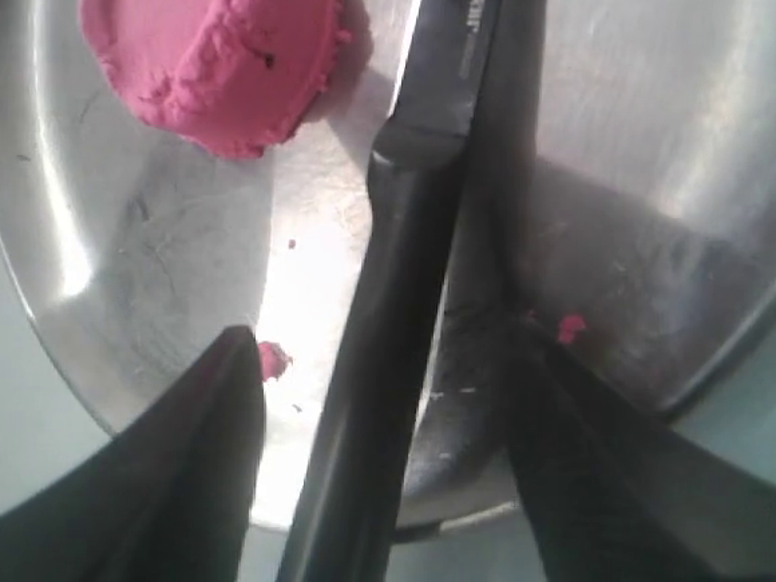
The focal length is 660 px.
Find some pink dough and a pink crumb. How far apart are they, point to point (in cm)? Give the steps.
Pink dough: pixel (212, 34), depth ≈ 15.3 cm
Pink crumb: pixel (274, 357), depth ≈ 17.1 cm
Difference in the image plane ≈ 7.9 cm
Depth difference = 17.1 - 15.3 = 1.8 cm
Straight-line distance = sqrt(difference in the image plane^2 + depth difference^2) = sqrt(7.9^2 + 1.8^2) = 8.1 cm
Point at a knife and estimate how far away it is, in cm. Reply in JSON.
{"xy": [343, 529], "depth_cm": 10.5}
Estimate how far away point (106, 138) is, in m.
0.21
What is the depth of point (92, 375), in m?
0.20
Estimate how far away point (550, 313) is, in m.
0.13
